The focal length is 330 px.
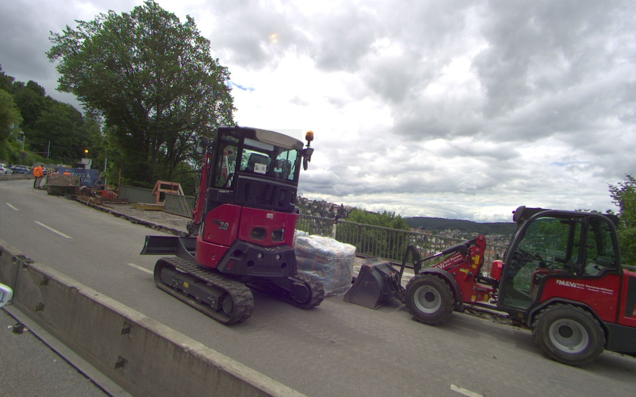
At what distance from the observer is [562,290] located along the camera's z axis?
4.56 metres

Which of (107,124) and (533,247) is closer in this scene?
(533,247)

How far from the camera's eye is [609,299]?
4.32 metres

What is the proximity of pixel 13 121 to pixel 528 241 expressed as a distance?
81643 mm

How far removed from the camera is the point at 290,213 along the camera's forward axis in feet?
16.0

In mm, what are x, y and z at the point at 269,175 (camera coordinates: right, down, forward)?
(-698, -437, 4590)

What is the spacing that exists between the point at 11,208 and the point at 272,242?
13034mm

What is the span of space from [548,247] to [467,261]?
1.13 metres

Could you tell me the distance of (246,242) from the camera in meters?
4.36

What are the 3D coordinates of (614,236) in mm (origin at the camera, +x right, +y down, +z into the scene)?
(3929, 374, 4358)

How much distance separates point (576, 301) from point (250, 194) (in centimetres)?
467

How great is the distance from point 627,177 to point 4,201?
2999cm

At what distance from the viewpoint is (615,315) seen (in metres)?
4.27

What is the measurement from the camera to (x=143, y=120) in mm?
22116

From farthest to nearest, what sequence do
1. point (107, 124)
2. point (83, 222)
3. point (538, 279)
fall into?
point (107, 124)
point (83, 222)
point (538, 279)

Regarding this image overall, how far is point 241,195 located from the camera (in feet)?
14.3

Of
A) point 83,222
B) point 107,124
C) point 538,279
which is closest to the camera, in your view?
point 538,279

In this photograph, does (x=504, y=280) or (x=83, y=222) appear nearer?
(x=504, y=280)

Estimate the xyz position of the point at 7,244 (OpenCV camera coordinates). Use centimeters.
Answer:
(-620, 70, 650)

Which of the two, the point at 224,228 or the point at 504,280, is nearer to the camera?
the point at 224,228

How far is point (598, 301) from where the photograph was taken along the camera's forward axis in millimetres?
4358

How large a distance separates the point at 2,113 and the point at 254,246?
81878 mm

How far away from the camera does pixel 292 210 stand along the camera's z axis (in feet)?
15.6
